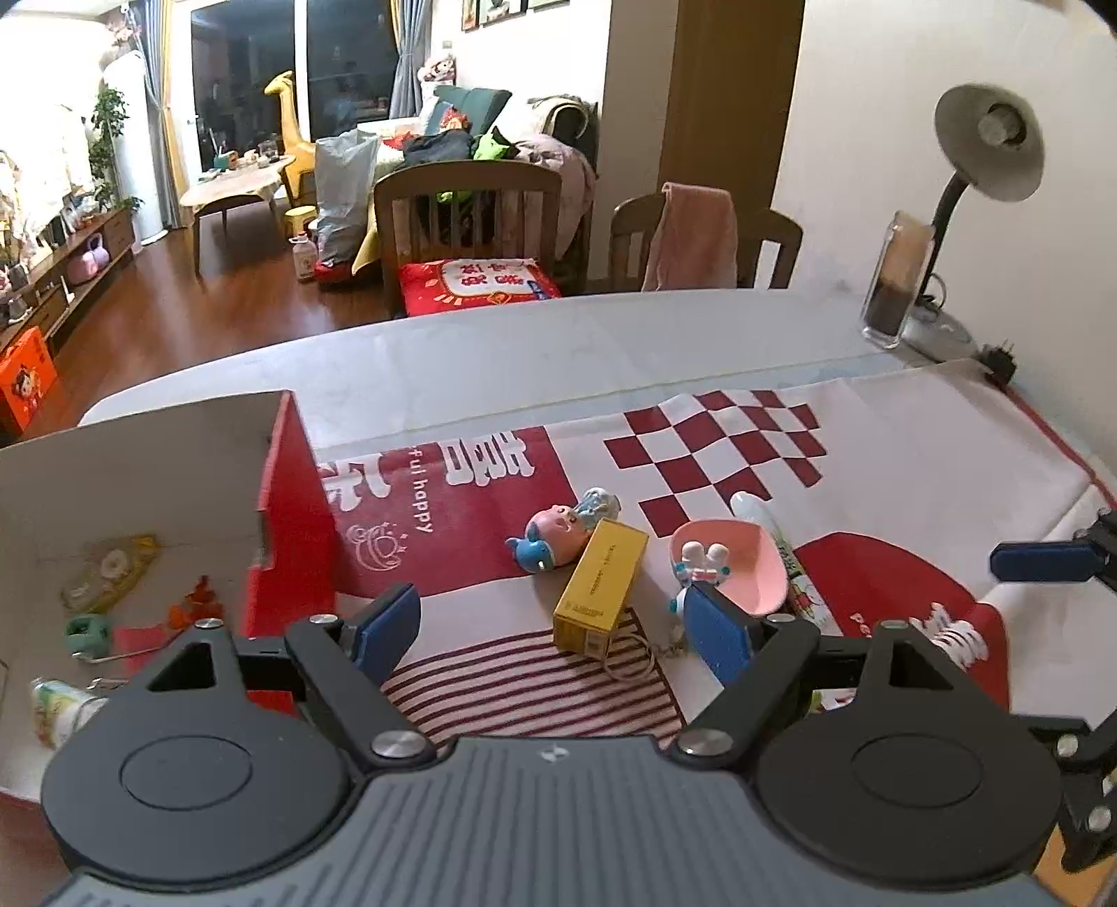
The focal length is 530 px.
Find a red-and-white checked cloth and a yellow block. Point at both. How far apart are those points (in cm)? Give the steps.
Red-and-white checked cloth: pixel (893, 483), depth ~ 37.5 cm
Yellow block: pixel (591, 605), depth ~ 25.1 cm
Gap in the image plane ~ 27.5 cm
Depth gap = 37.5 - 25.1 = 12.4 cm
Distance = sqrt(gap in the image plane**2 + depth gap**2) = sqrt(27.5**2 + 12.4**2) = 30.2 cm
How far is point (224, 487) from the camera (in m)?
0.268
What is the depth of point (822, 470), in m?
0.378
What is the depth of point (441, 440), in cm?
38.4
